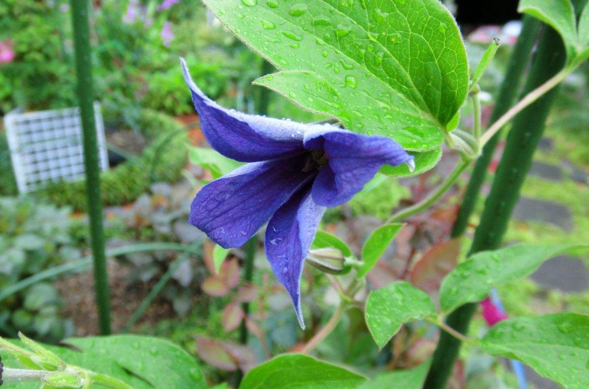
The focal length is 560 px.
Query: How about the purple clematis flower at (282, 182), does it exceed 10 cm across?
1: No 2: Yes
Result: 1: No
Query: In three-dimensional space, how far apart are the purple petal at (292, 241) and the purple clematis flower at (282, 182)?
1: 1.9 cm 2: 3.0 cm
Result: 1: 1.9 cm
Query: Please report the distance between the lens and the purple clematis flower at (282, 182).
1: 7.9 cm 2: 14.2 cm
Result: 2: 14.2 cm
